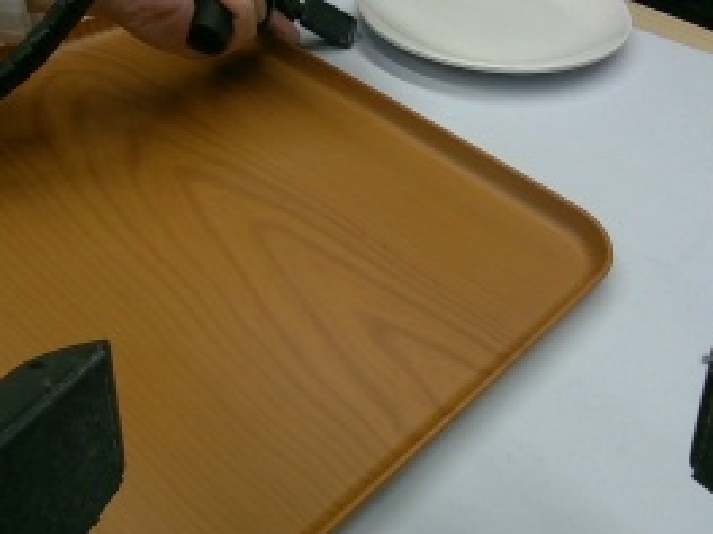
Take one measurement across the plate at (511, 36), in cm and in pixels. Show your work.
Real size ≈ 17.3 cm
Edges: (382, 36), (627, 36)
Apparent size = 627 − 382 = 245 px
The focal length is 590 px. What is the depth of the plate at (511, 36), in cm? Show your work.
Depth = focal length × real size ÷ apparent size = 590 × 17.3 ÷ 245 = 41.7 cm
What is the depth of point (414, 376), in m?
0.24
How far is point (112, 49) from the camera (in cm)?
40.0
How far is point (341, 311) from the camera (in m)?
0.26
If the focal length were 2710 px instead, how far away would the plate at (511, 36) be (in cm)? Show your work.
Depth = focal length × real size ÷ apparent size = 2710 × 17.3 ÷ 245 = 191.4 cm
